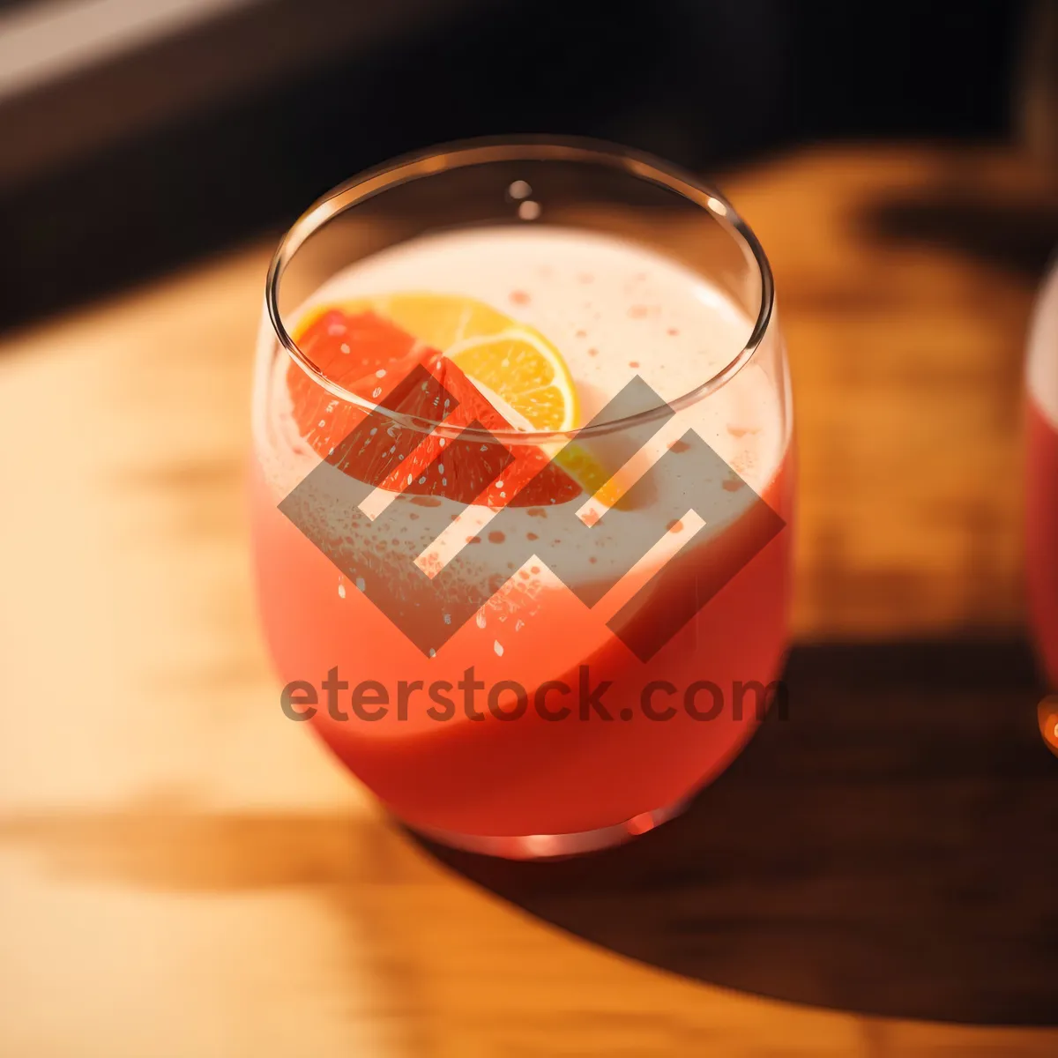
**i need the depth for the drinking glass at (583,524)
Give it in m.**
approximately 0.311m

**please estimate depth for the glass rim at (518,152)
Give it in m.**
approximately 0.370m

**Estimate the distance from the camera to the spot at pixel (253,850). Give it in m.**
approximately 0.358m

**distance the spot at pixel (812,386) and the glass base at (555,839)
Give it in m.**
approximately 0.137m

**camera distance: the citrus slice at (420,398) less than the spot at pixel (812,386)? (yes/no)**
yes

